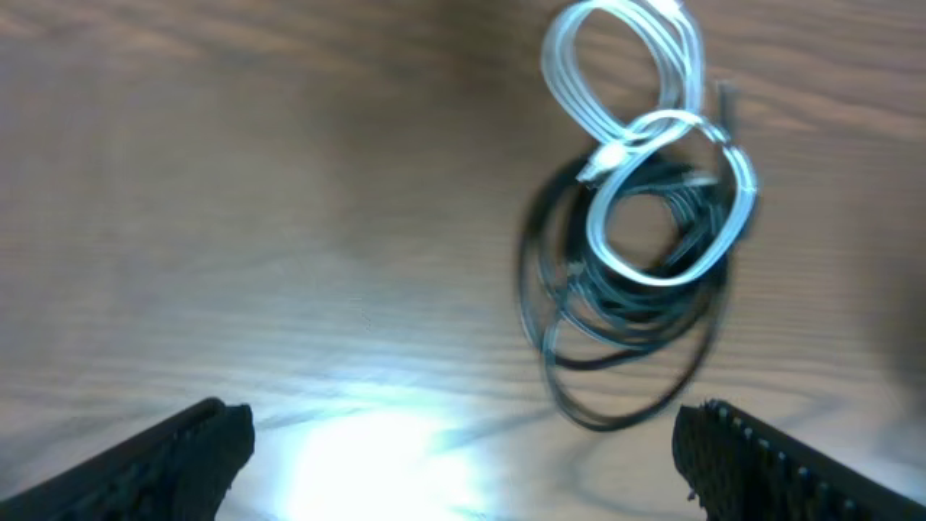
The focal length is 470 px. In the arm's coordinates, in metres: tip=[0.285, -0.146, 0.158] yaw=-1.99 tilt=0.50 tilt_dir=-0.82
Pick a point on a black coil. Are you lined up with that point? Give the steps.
Black coil: pixel (644, 316)
Going straight down, the gripper lands at: (400, 321)
Gap right in the image ≈ 0.143 m
Gap up in the image ≈ 0.003 m
Image right, in the arm's axes = (cos(yaw), sin(yaw)) = (cos(-1.99), sin(-1.99)) = (-0.407, -0.913)
Image up, in the arm's axes = (-sin(yaw), cos(yaw)) = (0.913, -0.407)
Move = gap right × image right + gap up × image up = 0.143 × (-0.407, -0.913) + 0.003 × (0.913, -0.407) = (-0.055, -0.132) m
Goal = tip + move = (0.285, -0.146) + (-0.055, -0.132) = (0.230, -0.278) m
Length of the move = √((-0.055)² + (-0.132)²) = 0.143 m
Lined up (within 0.02 m)? 0.143 ≥ 0.02, so no
